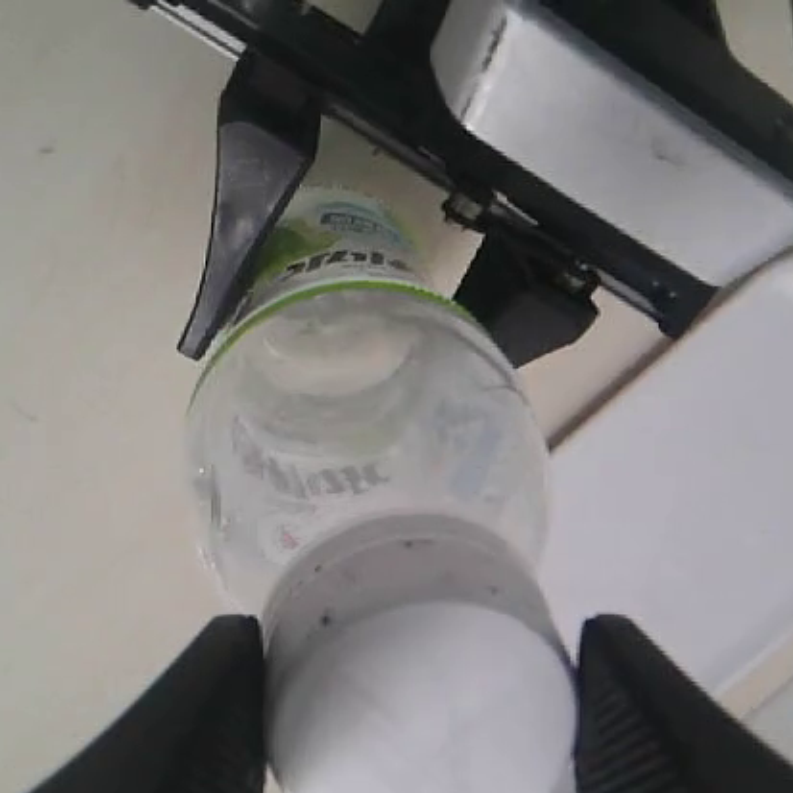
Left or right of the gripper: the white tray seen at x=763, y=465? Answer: Pretty sure it's right.
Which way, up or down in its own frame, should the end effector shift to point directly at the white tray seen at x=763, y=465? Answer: It's down in the gripper's frame.
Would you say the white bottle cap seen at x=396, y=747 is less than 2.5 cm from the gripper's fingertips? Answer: no
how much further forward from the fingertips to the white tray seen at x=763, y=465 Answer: I'd say 306 mm.
